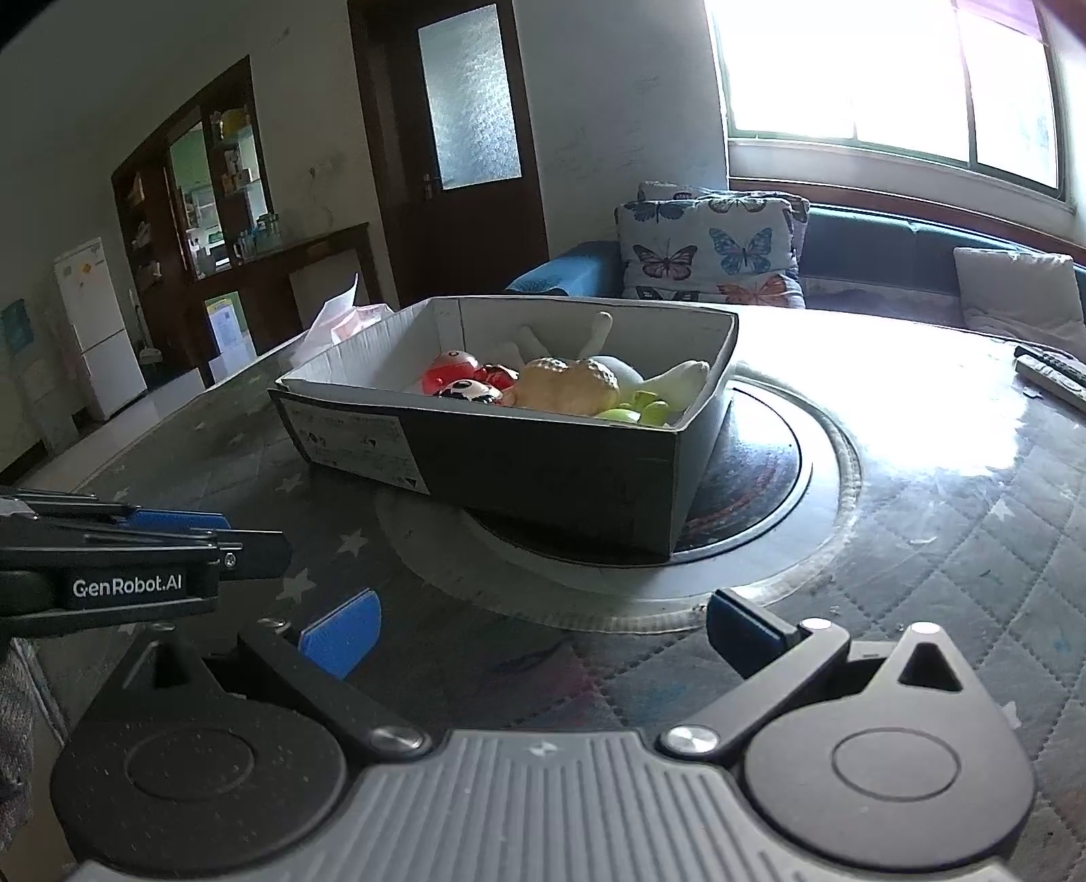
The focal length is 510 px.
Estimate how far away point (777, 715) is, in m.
0.063
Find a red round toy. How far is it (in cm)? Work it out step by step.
Position in the image: (454, 366)
Endpoints: (420, 380), (475, 359)
Size in the image = √((475 − 420)² + (380 − 359)²) = 59 px
Actual size ≈ 4.3 cm
Depth = focal length × actual size ÷ size in the image = 510 × 4.3 ÷ 59 = 37.2 cm
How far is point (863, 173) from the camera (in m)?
1.726
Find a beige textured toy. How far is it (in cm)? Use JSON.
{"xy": [552, 384], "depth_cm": 29.1}
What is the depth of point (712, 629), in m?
0.125
